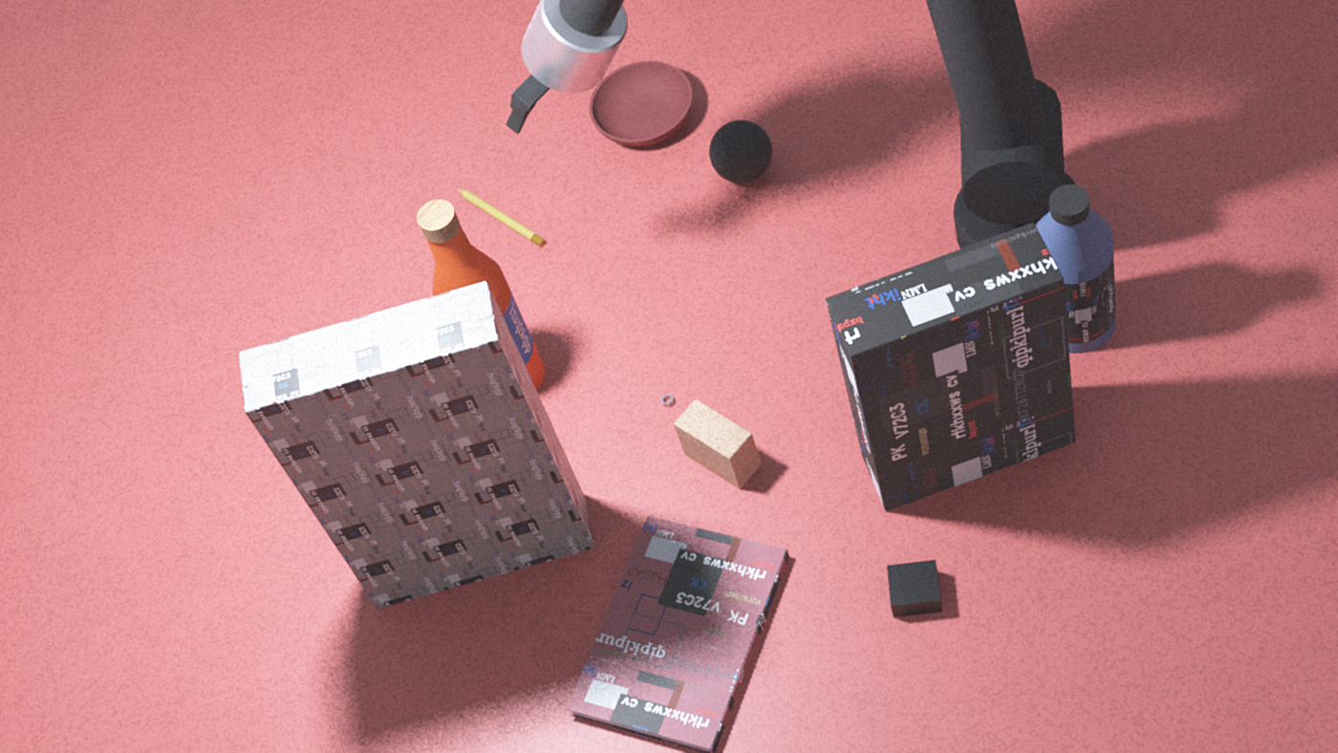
So how far away from us is the block located at <914, 589> in this picture?
=> about 162 cm
I'm trying to figure out if the box located at <420, 444> or the pen located at <502, 217> is closer to the camera. Which?
=> the box
Please determine how far apart the pen located at <502, 217> and the bowl located at <640, 103> are.
=> about 17 cm
in the picture how much farther away the bowl located at <640, 103> is than pixel <1018, 143>
=> about 30 cm
What is the distance between the box located at <420, 444> and the block located at <914, 589>, measured point to point?
=> about 39 cm
